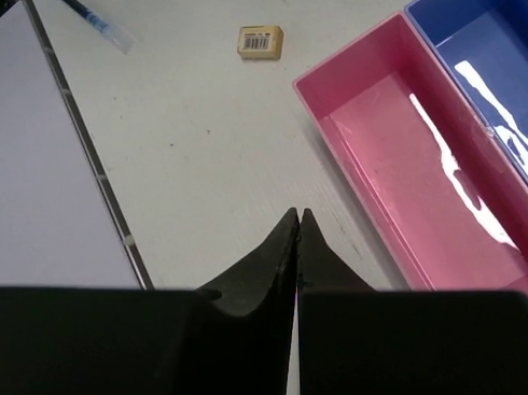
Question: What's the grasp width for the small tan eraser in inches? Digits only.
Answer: 1.0

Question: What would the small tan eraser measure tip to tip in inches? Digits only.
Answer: 1.4

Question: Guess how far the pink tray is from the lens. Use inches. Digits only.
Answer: 10.6

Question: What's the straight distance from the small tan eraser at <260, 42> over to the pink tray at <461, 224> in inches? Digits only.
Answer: 7.8

